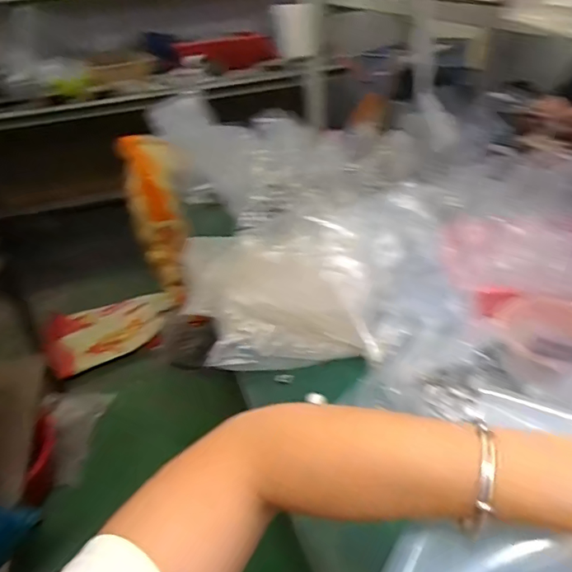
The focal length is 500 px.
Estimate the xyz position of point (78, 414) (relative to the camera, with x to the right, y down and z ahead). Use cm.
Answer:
(-68.4, 42.3, 166.3)

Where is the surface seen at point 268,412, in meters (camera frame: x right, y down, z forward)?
(-0.011, 0.082, 0.327)

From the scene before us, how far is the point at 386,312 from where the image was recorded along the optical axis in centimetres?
78.7

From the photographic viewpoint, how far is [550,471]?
0.834 ft

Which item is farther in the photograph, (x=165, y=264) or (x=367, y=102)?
(x=165, y=264)

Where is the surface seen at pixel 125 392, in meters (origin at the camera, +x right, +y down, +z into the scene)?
(-0.570, 0.380, 1.793)

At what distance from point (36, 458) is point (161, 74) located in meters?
1.450

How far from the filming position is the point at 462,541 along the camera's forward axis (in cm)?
28.7

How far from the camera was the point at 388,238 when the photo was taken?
0.815m

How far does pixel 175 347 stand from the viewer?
1869 millimetres

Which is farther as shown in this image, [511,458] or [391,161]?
[391,161]

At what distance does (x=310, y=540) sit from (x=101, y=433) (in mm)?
1288

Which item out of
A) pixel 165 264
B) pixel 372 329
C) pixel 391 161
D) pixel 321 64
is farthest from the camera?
pixel 165 264

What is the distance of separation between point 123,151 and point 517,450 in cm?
136.1

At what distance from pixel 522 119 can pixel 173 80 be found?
1.335m

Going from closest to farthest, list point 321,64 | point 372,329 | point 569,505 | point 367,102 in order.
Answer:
point 569,505, point 372,329, point 321,64, point 367,102

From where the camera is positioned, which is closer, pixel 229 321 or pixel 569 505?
pixel 569 505

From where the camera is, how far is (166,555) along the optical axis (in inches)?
10.44

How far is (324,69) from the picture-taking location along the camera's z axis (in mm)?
1365

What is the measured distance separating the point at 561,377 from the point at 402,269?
0.276 m

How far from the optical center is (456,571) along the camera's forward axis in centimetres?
27.7

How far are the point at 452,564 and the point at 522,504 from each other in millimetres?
60

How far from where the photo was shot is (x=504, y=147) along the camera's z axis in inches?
51.76
